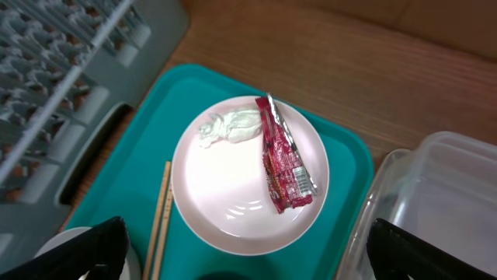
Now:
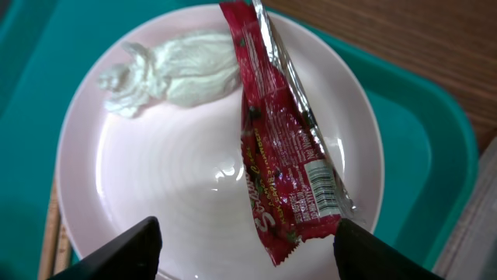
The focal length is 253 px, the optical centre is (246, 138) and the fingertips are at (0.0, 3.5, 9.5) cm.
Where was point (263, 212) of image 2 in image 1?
[273, 190]
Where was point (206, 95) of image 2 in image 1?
[246, 136]
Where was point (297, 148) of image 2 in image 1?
[288, 161]
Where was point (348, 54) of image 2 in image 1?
[312, 119]
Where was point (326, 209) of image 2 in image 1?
[304, 192]
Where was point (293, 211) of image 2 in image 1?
[287, 192]
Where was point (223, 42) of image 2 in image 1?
[255, 113]
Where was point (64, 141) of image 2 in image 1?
[174, 157]
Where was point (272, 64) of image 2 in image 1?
[276, 123]
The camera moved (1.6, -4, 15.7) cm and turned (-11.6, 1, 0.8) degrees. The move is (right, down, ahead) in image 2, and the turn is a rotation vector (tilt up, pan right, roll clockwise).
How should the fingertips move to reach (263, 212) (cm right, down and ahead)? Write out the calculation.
In image 1: (273, 190)
Lens distortion: small
Corrected for the turn = (273, 190) rotated by (11.6, -1, -0.8) degrees = (268, 138)
Shift in y = 138 - 212 = -74 px
Pixels from centre = 138 - 138 = 0 px
Depth = (focal length * move down - pixels from centre * move ahead) / shift = (253 * (-4) - 0 * 15.7) / (-74) = (-1012 - 0) / (-74) = -1012 / (-74) = 13.7 cm
Right of the camera = (x - centre x) * depth / focal length = (263 - 246) * 13.7 / 253 = 0.9 cm
Down from the camera = (y - centre y) * depth / focal length = (212 - 138) * 13.7 / 253 = 4.0 cm
Offset = (right, down, depth) - fingertips = (0.9, 4.0, 13.7) - (0.0, 3.5, 9.5) = (0.9, 0.5, 4.2) cm
Is that point where the fingertips would close? no
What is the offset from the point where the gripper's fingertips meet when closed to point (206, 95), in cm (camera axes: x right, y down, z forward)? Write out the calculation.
In image 1: (246, 136)
Lens distortion: small
Corrected for the turn = (246, 136) rotated by (11.6, -1, -0.8) degrees = (241, 84)
Shift in x = 241 - 206 = 35 px
Pixels from centre = 241 - 246 = -5 px
Depth = (focal length * move right - pixels from centre * move ahead) / shift = (253 * 1.6 - (-5) * 15.7) / 35 = (404.8 - (-78.5)) / 35 = 483.3 / 35 = 13.8 cm
Right of the camera = (x - centre x) * depth / focal length = (206 - 246) * 13.8 / 253 = -2.2 cm
Down from the camera = (y - centre y) * depth / focal length = (95 - 138) * 13.8 / 253 = -2.3 cm
Offset = (right, down, depth) - fingertips = (-2.2, -2.3, 13.8) - (0.0, 3.5, 9.5) = (-2.2, -5.8, 4.3) cm
Is that point where the fingertips would close? no
